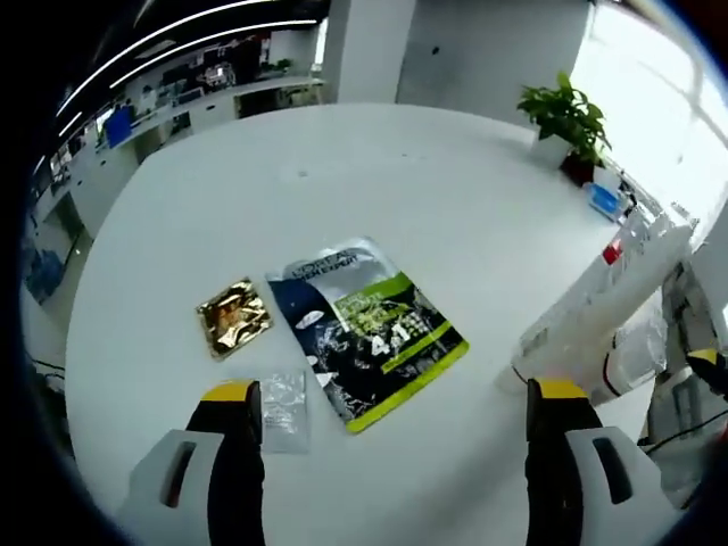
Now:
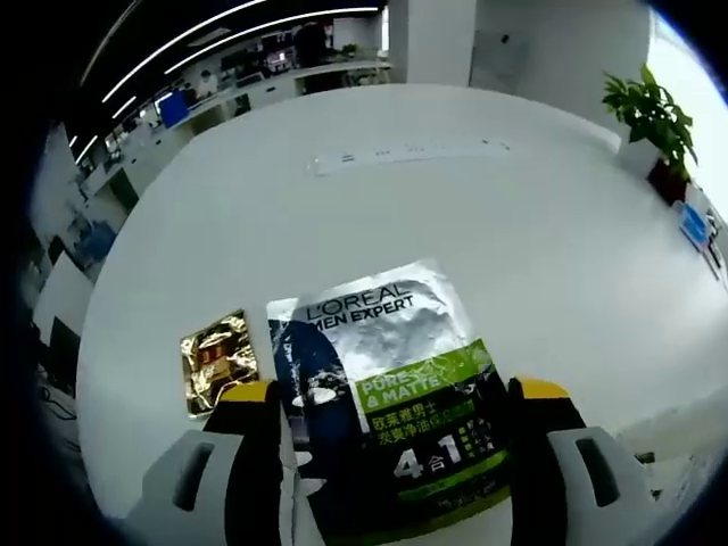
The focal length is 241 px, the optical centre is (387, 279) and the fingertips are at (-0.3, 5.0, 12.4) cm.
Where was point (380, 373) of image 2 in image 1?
[347, 295]
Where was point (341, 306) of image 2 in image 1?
[314, 266]
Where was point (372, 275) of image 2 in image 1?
[329, 247]
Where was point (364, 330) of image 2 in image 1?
[332, 277]
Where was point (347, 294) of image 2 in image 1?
[316, 259]
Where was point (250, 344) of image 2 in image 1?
[258, 296]
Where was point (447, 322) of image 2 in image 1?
[380, 266]
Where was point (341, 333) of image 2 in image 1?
[318, 280]
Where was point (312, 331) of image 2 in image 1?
[299, 282]
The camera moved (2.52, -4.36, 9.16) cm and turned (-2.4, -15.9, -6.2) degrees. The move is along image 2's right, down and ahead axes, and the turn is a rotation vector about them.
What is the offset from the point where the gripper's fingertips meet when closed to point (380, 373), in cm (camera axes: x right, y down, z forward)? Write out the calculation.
Match in image 1: (347, 295)
Lens distortion: small
Without the rotation = (347, 295) rotated by (2.4, 15.9, 6.2) degrees = (413, 284)
Disparity in y = 284 - 373 = -89 px
Pixels from centre = 284 - 279 = 5 px
Depth = (focal length * move down - pixels from centre * move ahead) / disparity = (241 * (-4.36) - 5 * 9.16) / (-89) = (-1050.76 - 45.8) / (-89) = -1096.56 / (-89) = 12.3 cm
Right of the camera ~ -0.4 cm
Down from the camera ~ 5.1 cm
Offset = (right, down, depth) - fingertips = (-0.4, 5.1, 12.3) - (-0.3, 5.0, 12.4) = (-0.1, 0.1, -0.1) cm
Between the fingers? yes
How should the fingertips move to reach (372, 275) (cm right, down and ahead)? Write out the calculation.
Match in image 1: (329, 247)
Lens distortion: small
Without the rotation = (329, 247) rotated by (2.4, 15.9, 6.2) degrees = (401, 235)
Disparity in y = 235 - 275 = -40 px
Pixels from centre = 235 - 279 = -44 px
Depth = (focal length * move down - pixels from centre * move ahead) / disparity = (241 * (-4.36) - (-44) * 9.16) / (-40) = (-1050.76 - (-403.04)) / (-40) = -647.72 / (-40) = 16.2 cm
Right of the camera = (x - centre x) * depth / focal length = (372 - 387) * 16.2 / 241 = -1.0 cm
Down from the camera = (y - centre y) * depth / focal length = (275 - 279) * 16.2 / 241 = -0.3 cm
Offset = (right, down, depth) - fingertips = (-1.0, -0.3, 16.2) - (-0.3, 5.0, 12.4) = (-0.7, -5.3, 3.8) cm
Between the fingers? no
